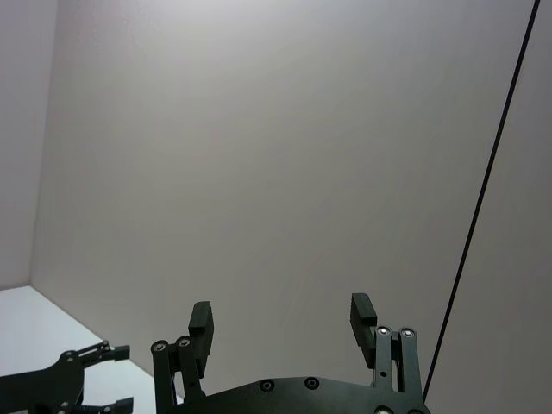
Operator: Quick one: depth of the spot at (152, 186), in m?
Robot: 0.652 m.
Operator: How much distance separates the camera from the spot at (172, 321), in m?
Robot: 0.637 m.
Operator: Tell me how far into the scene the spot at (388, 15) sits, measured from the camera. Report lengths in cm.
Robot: 40.2 cm.
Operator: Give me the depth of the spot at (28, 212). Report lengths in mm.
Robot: 868 mm.
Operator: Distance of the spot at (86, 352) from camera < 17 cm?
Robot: Nope.
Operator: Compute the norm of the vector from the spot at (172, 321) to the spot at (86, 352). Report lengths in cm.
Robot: 22.3 cm.
